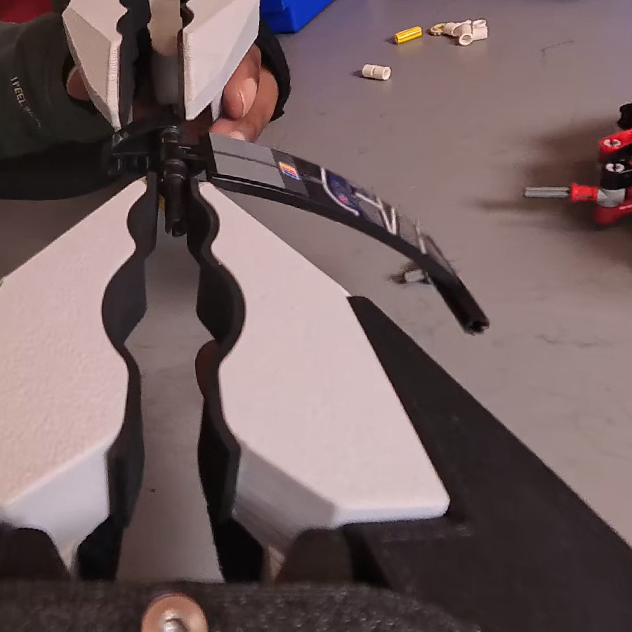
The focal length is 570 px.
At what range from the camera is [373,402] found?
0.08 meters

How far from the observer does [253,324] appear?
0.294 ft

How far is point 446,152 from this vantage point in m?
0.30

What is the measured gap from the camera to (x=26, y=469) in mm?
64

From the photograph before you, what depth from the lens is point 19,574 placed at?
5.5 centimetres

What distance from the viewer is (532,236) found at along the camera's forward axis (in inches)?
9.98

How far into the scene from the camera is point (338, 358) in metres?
0.09

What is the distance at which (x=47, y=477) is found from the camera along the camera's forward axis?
0.209 feet
